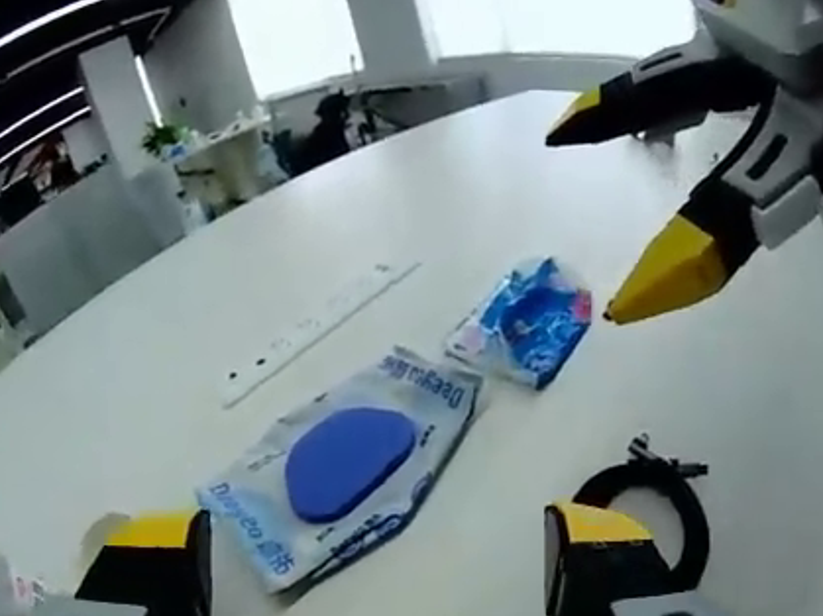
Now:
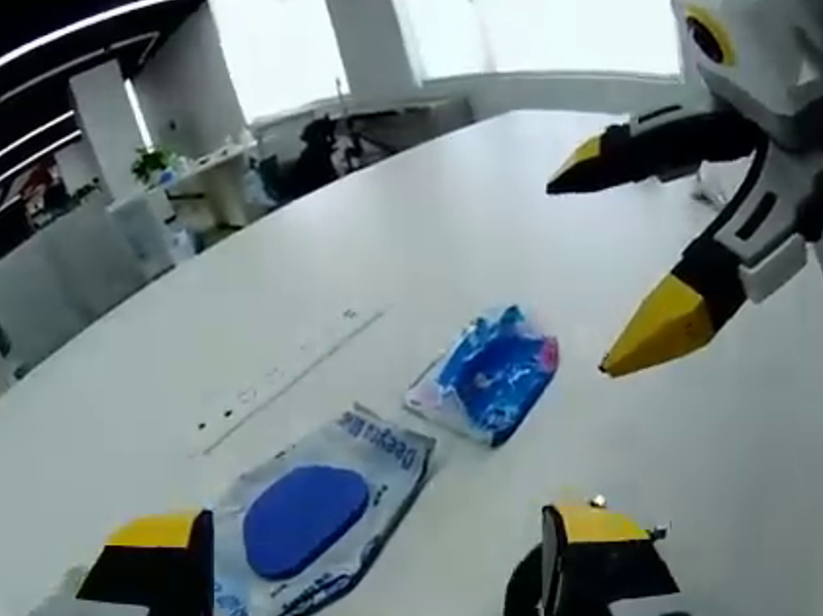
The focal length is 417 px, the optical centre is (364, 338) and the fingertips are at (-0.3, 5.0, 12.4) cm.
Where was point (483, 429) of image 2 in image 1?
[527, 371]
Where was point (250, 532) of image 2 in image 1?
[292, 476]
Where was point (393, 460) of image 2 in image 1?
[440, 399]
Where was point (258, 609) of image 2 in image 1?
[304, 554]
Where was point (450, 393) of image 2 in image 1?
[495, 334]
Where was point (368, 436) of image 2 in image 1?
[412, 378]
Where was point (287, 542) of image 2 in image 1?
[332, 485]
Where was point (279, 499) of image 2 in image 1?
[322, 441]
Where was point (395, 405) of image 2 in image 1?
[438, 350]
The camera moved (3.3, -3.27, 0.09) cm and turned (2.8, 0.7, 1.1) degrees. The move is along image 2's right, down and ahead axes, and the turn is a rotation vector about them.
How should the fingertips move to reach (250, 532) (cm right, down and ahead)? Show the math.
In image 1: (292, 476)
Lens distortion: too large to triangulate
Depth by eye ≈ 28.8 cm
Right of the camera ≈ -8.8 cm
Down from the camera ≈ 14.9 cm
From the fingertips = (right, down, depth) - fingertips = (-8.8, 14.9, 28.8) - (-0.3, 5.0, 12.4) = (-8.5, 9.9, 16.4) cm
Between the fingers? no
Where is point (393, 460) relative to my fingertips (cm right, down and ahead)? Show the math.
In image 1: (440, 399)
Lens distortion: small
With the camera's turn undone = (440, 399) rotated by (-2.8, -0.7, -1.1) degrees = (437, 418)
Shift in x = 437 - 393 = 44 px
Pixels from centre = 437 - 364 = 73 px
Depth = (focal length × move right - pixels from centre × move ahead) / shift = (417 × 3.3 - 73 × 0.09) / 44 = (1376.1 - 6.57) / 44 = 1369.53 / 44 = 31.1 cm
Right of the camera ≈ 2.2 cm
Down from the camera ≈ 9.3 cm
From the fingertips = (right, down, depth) - fingertips = (2.2, 9.3, 31.1) - (-0.3, 5.0, 12.4) = (2.5, 4.3, 18.7) cm
Between the fingers? no
